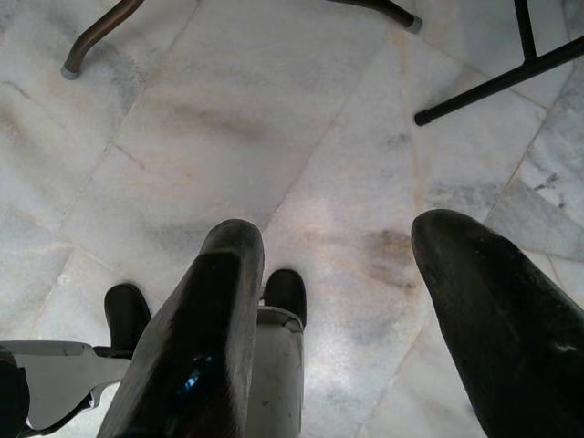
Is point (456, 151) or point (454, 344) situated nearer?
point (454, 344)

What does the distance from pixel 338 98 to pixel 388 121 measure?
9.8 centimetres

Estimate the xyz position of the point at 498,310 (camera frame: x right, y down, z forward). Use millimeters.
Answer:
(35, 16, 63)

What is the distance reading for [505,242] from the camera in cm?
7.4

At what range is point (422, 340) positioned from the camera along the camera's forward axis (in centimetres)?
63.2

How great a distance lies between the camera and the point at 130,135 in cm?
66.6

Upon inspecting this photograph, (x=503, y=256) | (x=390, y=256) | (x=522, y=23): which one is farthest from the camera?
(x=390, y=256)

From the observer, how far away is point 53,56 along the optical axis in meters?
0.677

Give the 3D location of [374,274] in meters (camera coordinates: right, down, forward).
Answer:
(0.142, 0.096, 0.640)

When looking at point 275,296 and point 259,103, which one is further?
point 259,103

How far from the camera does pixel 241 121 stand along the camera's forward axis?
0.662 m

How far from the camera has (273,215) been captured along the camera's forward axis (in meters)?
0.652

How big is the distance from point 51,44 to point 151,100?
219 mm

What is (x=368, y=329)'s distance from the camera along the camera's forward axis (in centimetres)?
63.5

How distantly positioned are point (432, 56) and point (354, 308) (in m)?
0.472

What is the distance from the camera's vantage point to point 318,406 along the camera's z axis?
2.076 feet

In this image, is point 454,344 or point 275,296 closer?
point 454,344

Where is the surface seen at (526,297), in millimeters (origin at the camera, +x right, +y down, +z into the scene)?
(39, 13, 62)

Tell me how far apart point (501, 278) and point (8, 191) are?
82.0cm

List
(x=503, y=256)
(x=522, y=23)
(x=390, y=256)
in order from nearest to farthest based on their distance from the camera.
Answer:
(x=503, y=256)
(x=522, y=23)
(x=390, y=256)

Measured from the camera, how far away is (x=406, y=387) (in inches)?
24.80

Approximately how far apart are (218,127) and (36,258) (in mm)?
403

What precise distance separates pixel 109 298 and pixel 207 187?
10.02 inches
